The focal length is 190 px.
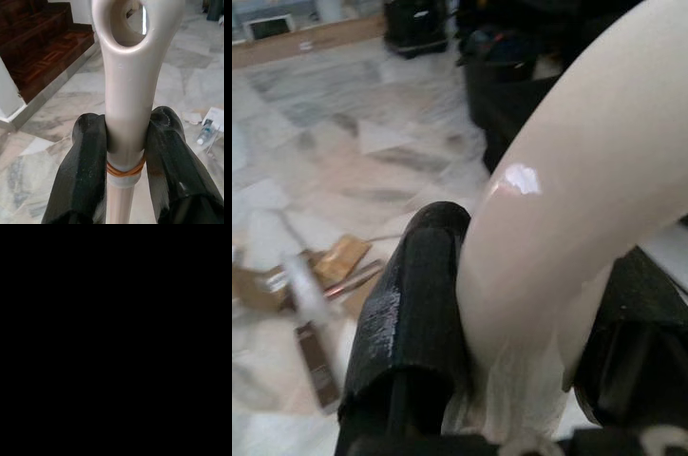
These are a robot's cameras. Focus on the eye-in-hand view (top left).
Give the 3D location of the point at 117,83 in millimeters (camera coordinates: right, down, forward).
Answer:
(2, -11, 71)

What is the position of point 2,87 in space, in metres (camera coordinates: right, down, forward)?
(-0.585, -0.131, 1.011)

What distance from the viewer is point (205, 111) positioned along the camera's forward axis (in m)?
1.119

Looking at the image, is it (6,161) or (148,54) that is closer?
(148,54)

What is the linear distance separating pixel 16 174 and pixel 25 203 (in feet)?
0.564

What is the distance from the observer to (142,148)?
9.7 centimetres

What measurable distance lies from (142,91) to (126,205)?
0.100 m

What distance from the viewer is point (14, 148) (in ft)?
3.502

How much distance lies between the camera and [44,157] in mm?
1004

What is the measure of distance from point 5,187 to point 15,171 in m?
0.084

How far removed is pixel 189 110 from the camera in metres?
1.139

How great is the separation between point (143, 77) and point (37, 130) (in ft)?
3.866

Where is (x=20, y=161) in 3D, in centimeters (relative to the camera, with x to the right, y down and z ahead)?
(-48.1, 26.0, 99.9)

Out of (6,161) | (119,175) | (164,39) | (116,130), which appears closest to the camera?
(164,39)

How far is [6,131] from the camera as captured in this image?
1168 millimetres

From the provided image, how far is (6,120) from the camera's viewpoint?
43.56 inches

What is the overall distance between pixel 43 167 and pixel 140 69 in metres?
1.009

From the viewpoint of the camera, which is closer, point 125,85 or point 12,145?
point 125,85

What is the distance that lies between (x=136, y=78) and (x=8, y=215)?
3.248ft

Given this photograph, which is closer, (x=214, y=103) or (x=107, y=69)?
(x=107, y=69)

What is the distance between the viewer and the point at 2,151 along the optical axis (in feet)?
3.487

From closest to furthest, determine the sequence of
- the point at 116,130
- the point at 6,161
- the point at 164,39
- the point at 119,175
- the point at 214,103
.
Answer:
the point at 164,39
the point at 116,130
the point at 119,175
the point at 6,161
the point at 214,103

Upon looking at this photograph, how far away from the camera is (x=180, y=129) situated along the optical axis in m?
0.090
